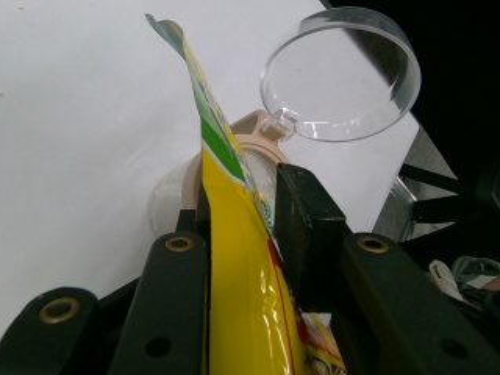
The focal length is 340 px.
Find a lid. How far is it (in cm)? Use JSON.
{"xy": [342, 74], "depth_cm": 18.6}
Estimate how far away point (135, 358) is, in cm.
4.8
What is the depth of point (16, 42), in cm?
24.6
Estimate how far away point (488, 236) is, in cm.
38.5
